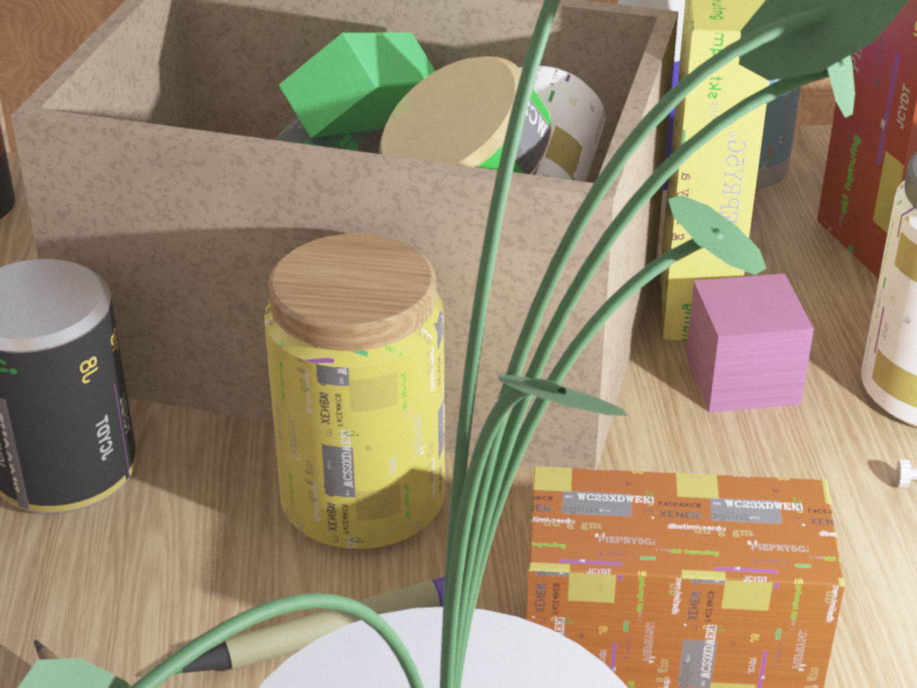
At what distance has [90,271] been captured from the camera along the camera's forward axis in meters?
0.781

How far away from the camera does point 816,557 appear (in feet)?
2.187

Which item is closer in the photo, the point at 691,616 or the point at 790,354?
the point at 691,616

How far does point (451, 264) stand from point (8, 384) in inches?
8.52

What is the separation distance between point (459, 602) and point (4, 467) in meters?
0.386

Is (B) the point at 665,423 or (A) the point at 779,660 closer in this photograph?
(A) the point at 779,660

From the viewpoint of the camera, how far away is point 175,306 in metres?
0.829

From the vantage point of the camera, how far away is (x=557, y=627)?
2.234ft

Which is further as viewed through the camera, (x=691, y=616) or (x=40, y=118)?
(x=40, y=118)

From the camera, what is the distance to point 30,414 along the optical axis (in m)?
0.760

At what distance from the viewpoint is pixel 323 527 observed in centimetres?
77.2

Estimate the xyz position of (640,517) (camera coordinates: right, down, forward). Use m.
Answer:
(0.078, 0.075, 0.686)

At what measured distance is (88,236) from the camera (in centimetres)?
81.7

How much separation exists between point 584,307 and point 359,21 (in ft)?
0.848

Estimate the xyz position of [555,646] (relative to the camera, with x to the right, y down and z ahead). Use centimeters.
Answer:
(3.4, 10.6, 56.2)

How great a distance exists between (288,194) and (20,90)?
26.22 inches

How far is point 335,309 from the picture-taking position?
27.92 inches
